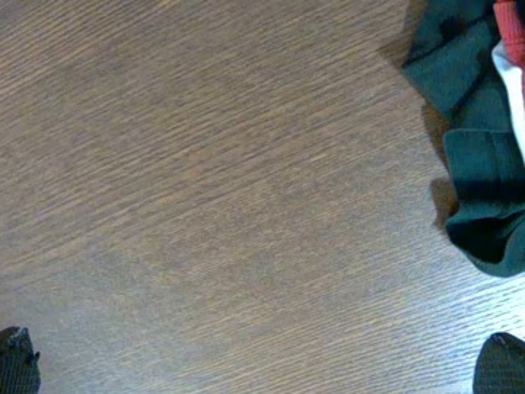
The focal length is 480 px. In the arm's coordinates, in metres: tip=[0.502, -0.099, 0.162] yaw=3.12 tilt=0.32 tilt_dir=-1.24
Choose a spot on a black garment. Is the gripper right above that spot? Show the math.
Black garment: at (500, 229)
Spot straight below the gripper: (291, 207)
Gap right in the image ≈ 0.106 m
Gap up in the image ≈ -0.007 m
Image right, in the arm's axes = (cos(yaw), sin(yaw)) = (cos(3.12), sin(3.12)) = (-1.000, 0.022)
Image up, in the arm's axes = (-sin(yaw), cos(yaw)) = (-0.022, -1.000)
Move = gap right · image right + gap up · image up = 0.106 · (-1.000, 0.022) + (-0.007) · (-0.022, -1.000) = (-0.106, 0.009) m
Goal = tip + move = (0.502, -0.099) + (-0.106, 0.009) = (0.396, -0.090) m
Length of the move = √((-0.106)² + 0.009²) = 0.106 m
Lined up (within 0.02 m)? 0.106 ≥ 0.02, so no
